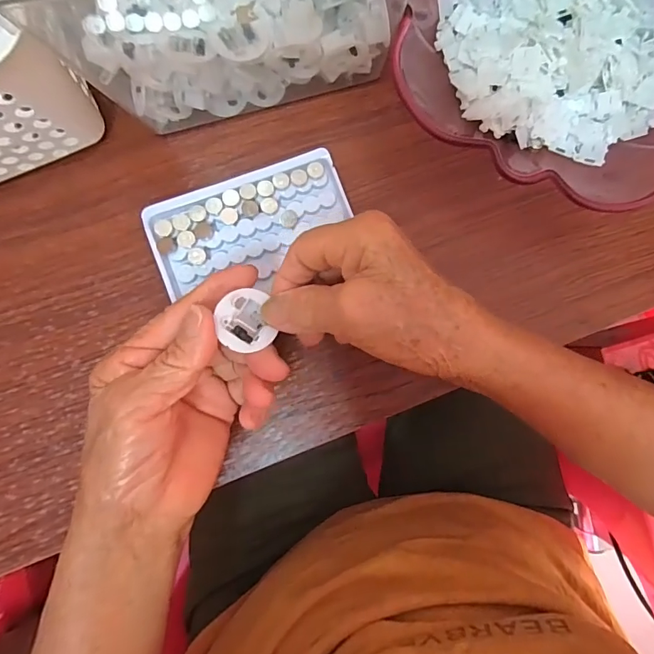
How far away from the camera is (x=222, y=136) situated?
31.6 cm

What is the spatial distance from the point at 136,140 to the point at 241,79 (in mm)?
93

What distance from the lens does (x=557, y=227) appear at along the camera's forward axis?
0.999 feet

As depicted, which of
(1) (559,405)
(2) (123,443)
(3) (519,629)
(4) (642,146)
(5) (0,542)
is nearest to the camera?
(1) (559,405)

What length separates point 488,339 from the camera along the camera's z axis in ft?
0.61

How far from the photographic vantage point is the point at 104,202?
0.32 meters

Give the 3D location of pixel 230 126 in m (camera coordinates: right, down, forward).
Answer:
(-0.068, -0.147, 0.315)

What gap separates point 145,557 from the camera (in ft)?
0.78

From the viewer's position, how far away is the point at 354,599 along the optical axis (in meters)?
0.30

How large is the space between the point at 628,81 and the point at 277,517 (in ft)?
1.47

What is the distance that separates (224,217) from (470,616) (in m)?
0.29

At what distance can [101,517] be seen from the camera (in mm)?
220

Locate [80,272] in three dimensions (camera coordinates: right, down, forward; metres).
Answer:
(-0.160, -0.039, 0.314)

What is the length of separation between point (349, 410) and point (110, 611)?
0.16 metres

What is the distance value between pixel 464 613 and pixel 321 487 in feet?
0.58

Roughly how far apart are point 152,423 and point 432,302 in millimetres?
142

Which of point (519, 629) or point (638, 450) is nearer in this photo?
point (638, 450)

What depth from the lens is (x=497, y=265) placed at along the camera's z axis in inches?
12.13

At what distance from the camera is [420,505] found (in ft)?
1.14

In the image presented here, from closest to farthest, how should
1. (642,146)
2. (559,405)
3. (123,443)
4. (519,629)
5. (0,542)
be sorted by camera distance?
1. (559,405)
2. (123,443)
3. (519,629)
4. (642,146)
5. (0,542)

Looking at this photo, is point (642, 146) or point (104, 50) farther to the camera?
point (642, 146)

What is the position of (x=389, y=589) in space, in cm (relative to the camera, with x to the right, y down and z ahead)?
(4.4, 16.7, 29.5)

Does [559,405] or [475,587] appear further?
[475,587]
